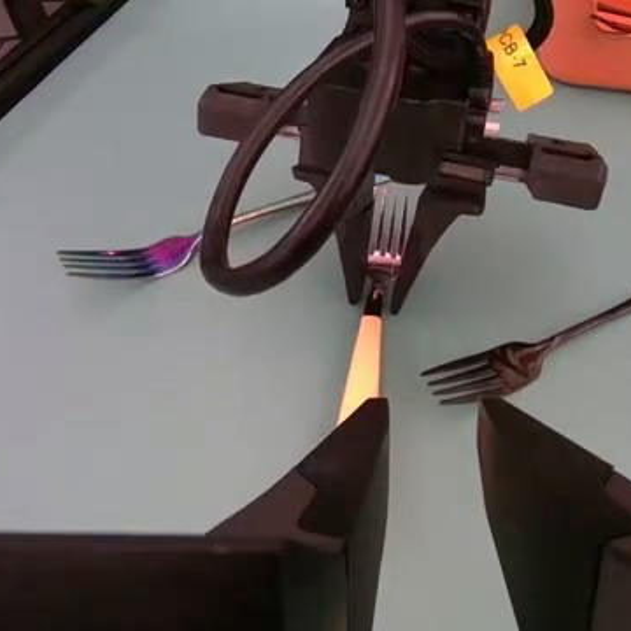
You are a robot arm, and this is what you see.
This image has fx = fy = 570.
In which direction and by how much should the end effector translate sideways to align with the dark utensil at (500, 368)? Roughly is fine. Use a full sentence.

Laterally, the dark utensil at (500, 368) lies away from the gripper tips by 0.05 meters right.

How far forward along the gripper's axis does the dark utensil at (500, 368) sit relative to the gripper's fingertips? Roughly is fine. Use a full sentence.

The remaining forward travel before the fingers are even with the dark utensil at (500, 368) is 0.16 meters.

